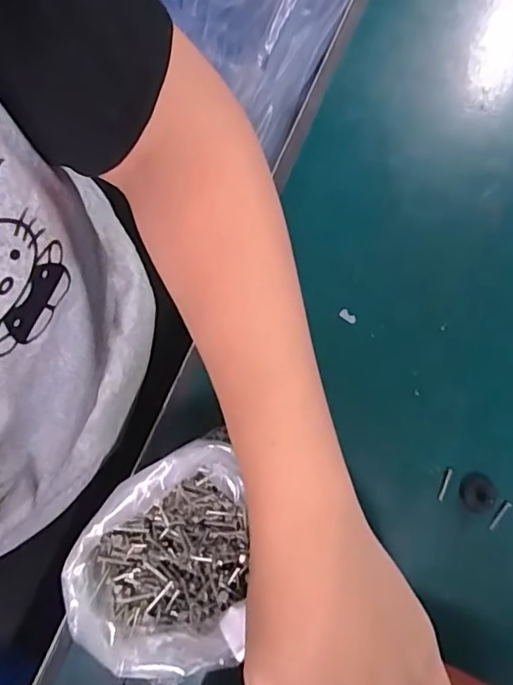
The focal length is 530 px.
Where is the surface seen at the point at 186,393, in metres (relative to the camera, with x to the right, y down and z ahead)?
(-0.039, 0.025, 0.325)

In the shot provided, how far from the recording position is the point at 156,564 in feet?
0.970

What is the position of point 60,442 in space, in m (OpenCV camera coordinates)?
(-0.125, 0.059, 0.363)

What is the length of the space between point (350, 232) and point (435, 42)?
0.509ft

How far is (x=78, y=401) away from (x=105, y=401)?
3.20 inches

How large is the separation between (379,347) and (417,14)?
0.799 feet

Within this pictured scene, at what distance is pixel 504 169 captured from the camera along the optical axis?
0.340 meters

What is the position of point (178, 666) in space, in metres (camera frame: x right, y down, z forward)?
(-0.035, 0.149, 0.274)

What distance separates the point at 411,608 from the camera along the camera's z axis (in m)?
0.234

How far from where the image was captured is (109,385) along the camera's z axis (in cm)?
43.7

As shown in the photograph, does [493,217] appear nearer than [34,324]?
No

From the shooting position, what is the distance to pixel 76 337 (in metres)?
0.316

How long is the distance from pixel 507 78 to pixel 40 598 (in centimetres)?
58.2

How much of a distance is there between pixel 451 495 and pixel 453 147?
0.735 ft

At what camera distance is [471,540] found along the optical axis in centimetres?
32.2

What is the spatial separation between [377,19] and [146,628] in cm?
40.6

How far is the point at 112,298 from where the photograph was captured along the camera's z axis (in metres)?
0.431

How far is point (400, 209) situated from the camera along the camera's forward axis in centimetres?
34.0

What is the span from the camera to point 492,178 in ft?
1.116
